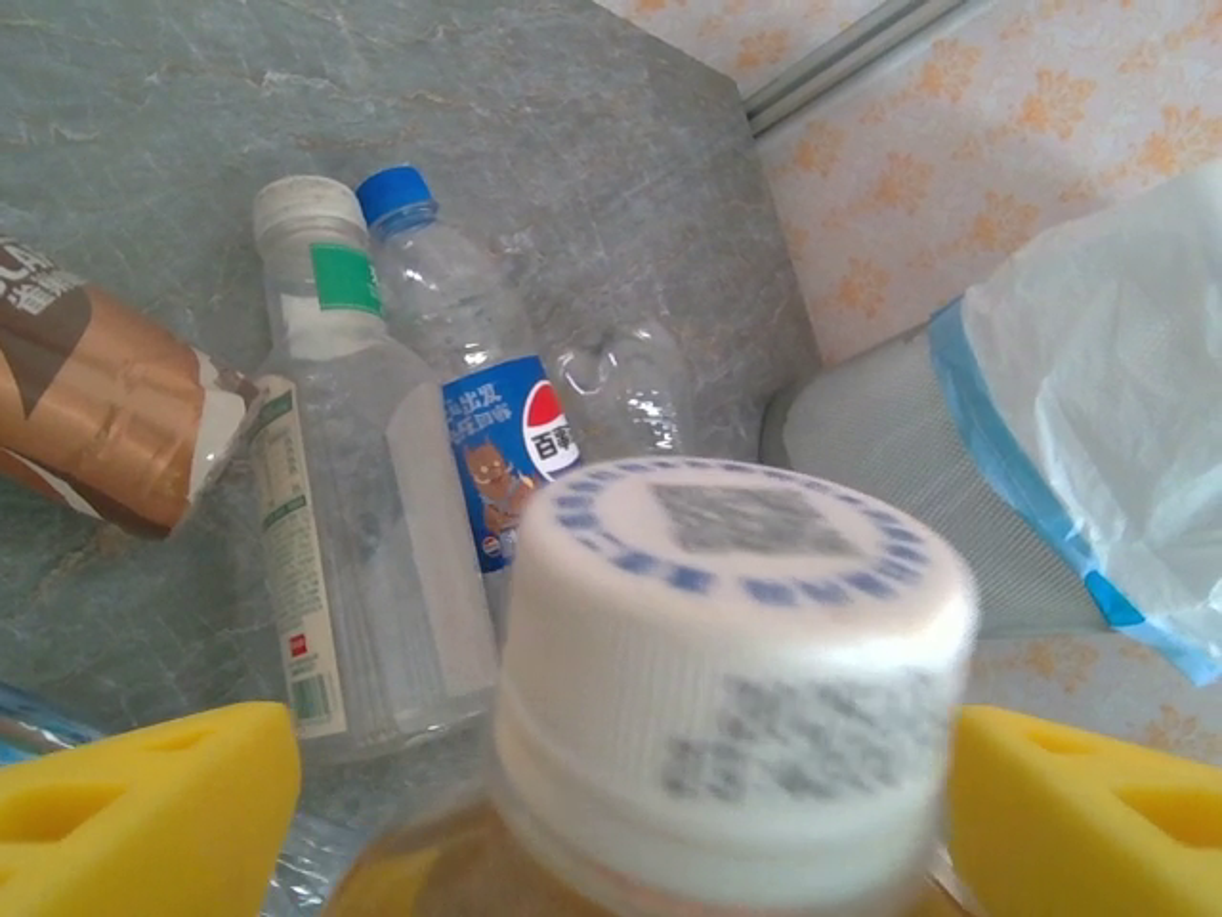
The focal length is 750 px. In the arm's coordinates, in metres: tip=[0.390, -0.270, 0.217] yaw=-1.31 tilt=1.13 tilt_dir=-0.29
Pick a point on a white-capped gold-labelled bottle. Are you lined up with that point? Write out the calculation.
White-capped gold-labelled bottle: at (736, 648)
Going straight down, the gripper lands at: (112, 772)
Gap right in the image ≈ -0.023 m, ignoring height (the point only appears right of the landing spot because of the viewpoint)
Gap up in the image ≈ 0.004 m
Image right, in the arm's axes = (cos(yaw), sin(yaw)) = (cos(-1.31), sin(-1.31)) = (0.258, -0.966)
Image up, in the arm's axes = (-sin(yaw), cos(yaw)) = (0.966, 0.258)
Move = gap right * image right + gap up * image up = -0.023 * (0.258, -0.966) + 0.004 * (0.966, 0.258) = (-0.002, 0.023) m
Goal = tip + move = (0.390, -0.270) + (-0.002, 0.023) = (0.388, -0.247) m
Distance to move = sqrt((-0.002)^2 + 0.023^2) = 0.023 m
Lined up (within 0.02 m)? 0.023 >= 0.02, so no
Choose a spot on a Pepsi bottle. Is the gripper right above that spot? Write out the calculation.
Pepsi bottle: at (487, 411)
Going straight down, the gripper lands at: (112, 772)
Gap right in the image ≈ 0.088 m
Gap up in the image ≈ 0.134 m
Image right, in the arm's axes = (cos(yaw), sin(yaw)) = (cos(-1.31), sin(-1.31)) = (0.258, -0.966)
Image up, in the arm's axes = (-sin(yaw), cos(yaw)) = (0.966, 0.258)
Move = gap right * image right + gap up * image up = 0.088 * (0.258, -0.966) + 0.134 * (0.966, 0.258) = (0.152, -0.050) m
Goal = tip + move = (0.390, -0.270) + (0.152, -0.050) = (0.542, -0.320) m
Distance to move = sqrt(0.152^2 + (-0.050)^2) = 0.160 m
Lined up (within 0.02 m)? 0.160 >= 0.02, so no
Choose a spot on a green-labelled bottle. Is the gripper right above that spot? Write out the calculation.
Green-labelled bottle: at (335, 480)
Going straight down, the gripper lands at: (112, 772)
Gap right in the image ≈ 0.027 m
Gap up in the image ≈ 0.085 m
Image right, in the arm's axes = (cos(yaw), sin(yaw)) = (cos(-1.31), sin(-1.31)) = (0.258, -0.966)
Image up, in the arm's axes = (-sin(yaw), cos(yaw)) = (0.966, 0.258)
Move = gap right * image right + gap up * image up = 0.027 * (0.258, -0.966) + 0.085 * (0.966, 0.258) = (0.089, -0.004) m
Goal = tip + move = (0.390, -0.270) + (0.089, -0.004) = (0.479, -0.274) m
Distance to move = sqrt(0.089^2 + (-0.004)^2) = 0.089 m
Lined up (within 0.02 m)? 0.089 >= 0.02, so no
